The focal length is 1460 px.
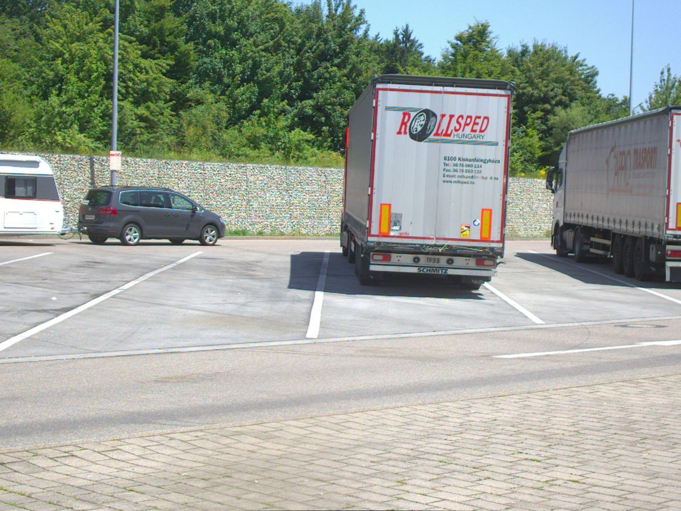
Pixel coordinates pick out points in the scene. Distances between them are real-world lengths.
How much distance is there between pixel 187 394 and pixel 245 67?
45077 mm

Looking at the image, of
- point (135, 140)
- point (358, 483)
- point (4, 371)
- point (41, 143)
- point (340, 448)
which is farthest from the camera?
point (135, 140)

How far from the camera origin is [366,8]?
62.4 m

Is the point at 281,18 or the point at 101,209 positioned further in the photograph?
the point at 281,18

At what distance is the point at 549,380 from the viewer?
13970 millimetres

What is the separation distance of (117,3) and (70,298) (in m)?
34.5

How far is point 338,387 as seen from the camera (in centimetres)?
1306

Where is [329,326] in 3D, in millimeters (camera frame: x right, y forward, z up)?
(-155, 20597, -1002)

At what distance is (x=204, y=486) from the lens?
7.67 m

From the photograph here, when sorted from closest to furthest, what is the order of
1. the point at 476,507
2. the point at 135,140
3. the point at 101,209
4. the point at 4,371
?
the point at 476,507
the point at 4,371
the point at 101,209
the point at 135,140

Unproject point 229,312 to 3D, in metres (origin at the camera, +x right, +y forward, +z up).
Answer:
(-1.67, 21.93, -0.86)

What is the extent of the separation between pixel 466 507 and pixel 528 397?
4.19 meters

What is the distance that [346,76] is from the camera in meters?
59.8

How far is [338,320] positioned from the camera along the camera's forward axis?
2154cm

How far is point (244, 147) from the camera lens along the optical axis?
55.6m

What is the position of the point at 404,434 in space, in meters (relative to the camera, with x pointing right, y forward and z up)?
(0.42, 9.61, -1.17)

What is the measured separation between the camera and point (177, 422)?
34.5 ft

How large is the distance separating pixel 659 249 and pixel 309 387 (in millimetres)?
22595

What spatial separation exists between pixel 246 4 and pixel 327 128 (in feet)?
19.7

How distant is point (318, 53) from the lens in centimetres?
5959

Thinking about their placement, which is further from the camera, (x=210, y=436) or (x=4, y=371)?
(x=4, y=371)

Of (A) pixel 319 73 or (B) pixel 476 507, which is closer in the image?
(B) pixel 476 507

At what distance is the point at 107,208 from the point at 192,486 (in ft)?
115
